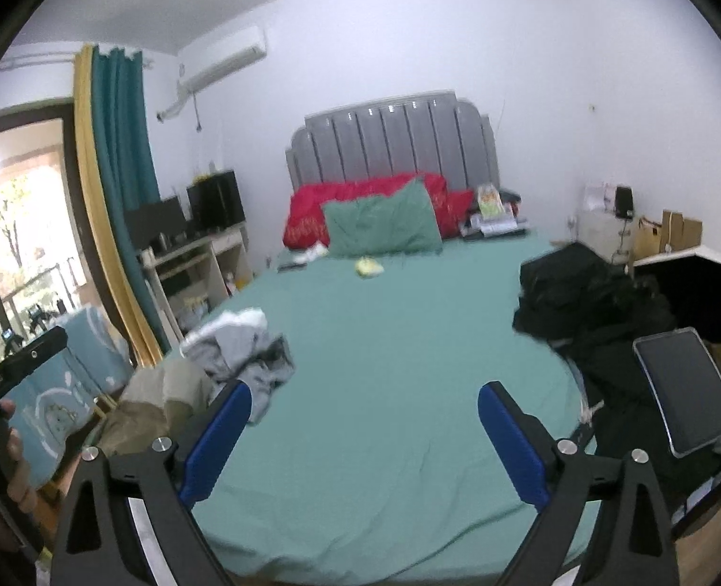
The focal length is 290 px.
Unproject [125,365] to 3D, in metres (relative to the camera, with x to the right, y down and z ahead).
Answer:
(-1.012, 0.294, 0.942)

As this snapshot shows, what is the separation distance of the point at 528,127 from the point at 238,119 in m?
2.197

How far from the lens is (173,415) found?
460 millimetres

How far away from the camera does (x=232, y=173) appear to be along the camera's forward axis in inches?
77.52

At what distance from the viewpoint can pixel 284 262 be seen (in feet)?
5.349

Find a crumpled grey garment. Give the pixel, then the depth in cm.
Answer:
(243,355), 62.8 cm

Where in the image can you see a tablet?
(685,393)

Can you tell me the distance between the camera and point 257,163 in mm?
2055

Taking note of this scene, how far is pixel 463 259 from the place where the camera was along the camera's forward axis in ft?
3.798

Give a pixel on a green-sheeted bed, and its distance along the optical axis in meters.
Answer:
[391,360], 0.654 meters

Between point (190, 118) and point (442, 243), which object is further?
point (190, 118)

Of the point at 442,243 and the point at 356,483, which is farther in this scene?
the point at 442,243

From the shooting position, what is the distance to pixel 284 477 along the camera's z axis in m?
0.406

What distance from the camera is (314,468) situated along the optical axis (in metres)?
0.417

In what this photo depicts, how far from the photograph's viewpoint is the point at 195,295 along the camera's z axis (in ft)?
6.517

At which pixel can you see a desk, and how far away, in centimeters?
(191, 274), 207.1 centimeters

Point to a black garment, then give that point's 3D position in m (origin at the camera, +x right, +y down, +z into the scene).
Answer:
(590, 298), at (0.489, 0.004, 0.490)

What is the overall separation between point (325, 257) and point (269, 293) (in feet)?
1.490

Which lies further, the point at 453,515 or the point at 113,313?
the point at 113,313

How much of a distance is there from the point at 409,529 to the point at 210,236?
6.696 feet

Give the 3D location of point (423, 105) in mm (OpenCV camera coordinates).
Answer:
(415, -1275, 1681)

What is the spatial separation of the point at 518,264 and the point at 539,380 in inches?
25.58
